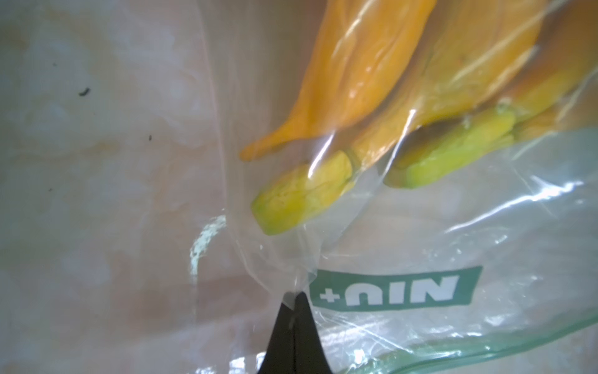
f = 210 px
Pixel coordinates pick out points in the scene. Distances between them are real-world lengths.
Now find how far the point at [120, 258] is from the point at [221, 190]. Answer: 53mm
How far does the camera sit from the point at [192, 66]? Answer: 103mm
Find the distance between the point at [221, 190] and the camera. Answer: 105mm
Please report the distance between the lens and the point at [168, 355]. Answer: 100mm
How far is it from the point at [168, 355] over to the point at [84, 135]? Answer: 103mm
Please report the distance between the lens and the point at [120, 258]. Answer: 96mm
From the camera's point of view, is the point at [84, 135] more than 200mm away? Answer: nope
Can you tell if the point at [143, 196] is closer to the camera than the point at [521, 361]? Answer: yep
